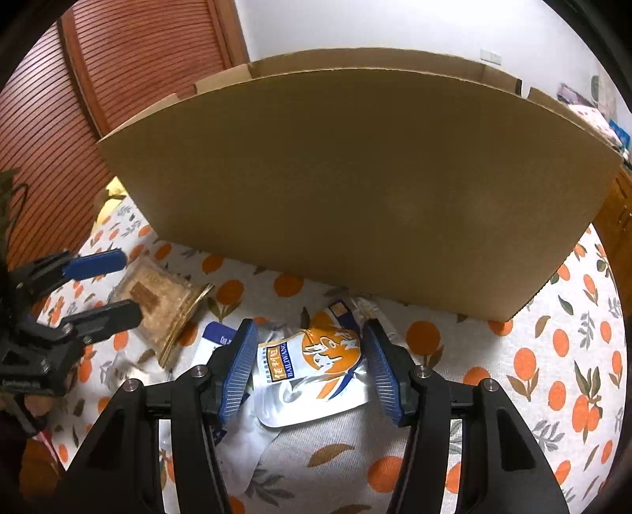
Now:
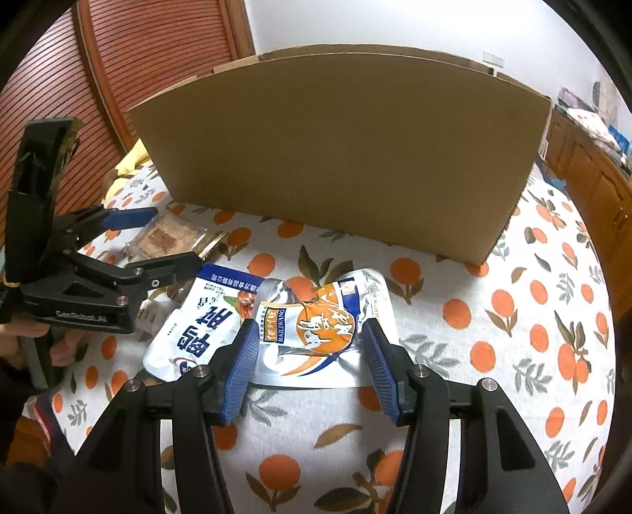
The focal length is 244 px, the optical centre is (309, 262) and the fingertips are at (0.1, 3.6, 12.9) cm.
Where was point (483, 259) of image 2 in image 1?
[508, 317]
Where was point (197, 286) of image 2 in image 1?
[186, 351]
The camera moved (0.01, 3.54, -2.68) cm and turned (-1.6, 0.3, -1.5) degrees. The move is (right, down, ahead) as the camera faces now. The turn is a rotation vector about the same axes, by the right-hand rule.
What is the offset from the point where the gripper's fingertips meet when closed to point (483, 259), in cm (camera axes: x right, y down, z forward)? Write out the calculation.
Match in image 1: (508, 317)
Lens distortion: too large to triangulate
Estimated depth ≈ 13.5 cm
Right of the camera ≈ 11.8 cm
Down from the camera ≈ -0.2 cm
From the fingertips = (right, down, depth) − fingertips = (11.8, -0.2, 13.5) − (0.1, 3.6, 12.9) = (11.7, -3.8, 0.6) cm
Between the fingers? no
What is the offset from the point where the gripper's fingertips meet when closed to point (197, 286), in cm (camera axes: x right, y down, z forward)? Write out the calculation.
Match in image 1: (186, 351)
Lens distortion: too large to triangulate
Estimated depth ≈ 14.9 cm
Right of the camera ≈ -7.5 cm
Down from the camera ≈ 1.6 cm
From the fingertips = (right, down, depth) − fingertips = (-7.5, 1.6, 14.9) − (0.1, 3.6, 12.9) = (-7.6, -2.0, 2.0) cm
Between the fingers? no
